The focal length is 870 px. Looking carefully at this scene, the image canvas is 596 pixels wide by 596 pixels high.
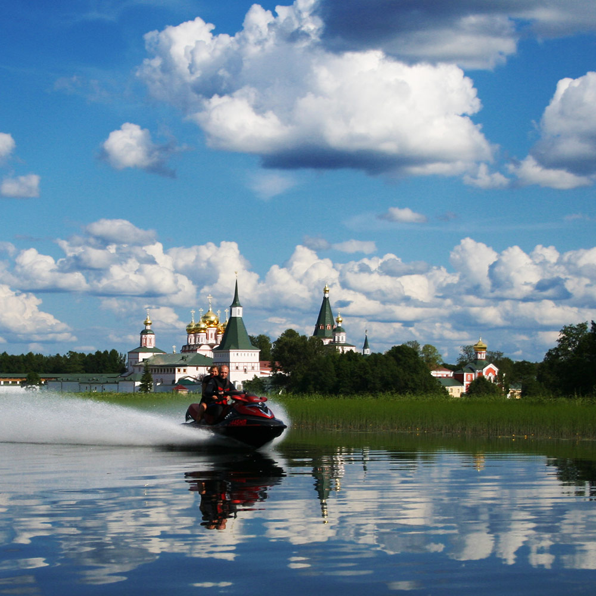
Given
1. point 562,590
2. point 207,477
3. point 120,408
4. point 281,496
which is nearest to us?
point 562,590

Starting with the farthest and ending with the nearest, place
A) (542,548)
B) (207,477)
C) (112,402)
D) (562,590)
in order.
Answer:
(112,402) → (207,477) → (542,548) → (562,590)

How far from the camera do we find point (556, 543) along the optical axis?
9.42m

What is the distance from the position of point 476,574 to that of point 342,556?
1.37 meters

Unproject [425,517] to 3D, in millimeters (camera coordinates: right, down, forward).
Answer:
(1611, 2780, 11031)

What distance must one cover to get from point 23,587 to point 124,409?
900 inches

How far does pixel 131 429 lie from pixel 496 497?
14.4m

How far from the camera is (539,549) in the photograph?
29.8 feet

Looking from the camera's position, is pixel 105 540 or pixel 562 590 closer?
pixel 562 590

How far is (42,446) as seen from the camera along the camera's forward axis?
2420 cm

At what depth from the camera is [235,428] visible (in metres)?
20.8

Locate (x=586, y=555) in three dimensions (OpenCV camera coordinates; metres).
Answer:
(2.91, 2.59, 8.79)

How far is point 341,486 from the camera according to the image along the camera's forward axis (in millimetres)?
14367

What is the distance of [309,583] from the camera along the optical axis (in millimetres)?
7617

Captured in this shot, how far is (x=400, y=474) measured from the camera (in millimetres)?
16531

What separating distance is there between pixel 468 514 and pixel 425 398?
3340 centimetres

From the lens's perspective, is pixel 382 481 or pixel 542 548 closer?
pixel 542 548

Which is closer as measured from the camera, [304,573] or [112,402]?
[304,573]

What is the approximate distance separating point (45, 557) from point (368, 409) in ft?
91.8

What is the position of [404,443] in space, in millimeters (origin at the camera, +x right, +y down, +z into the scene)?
(3252, 4455, 26641)

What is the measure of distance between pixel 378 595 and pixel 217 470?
10161 millimetres

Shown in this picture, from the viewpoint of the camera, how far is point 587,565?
8.36 meters

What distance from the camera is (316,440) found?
28219 mm
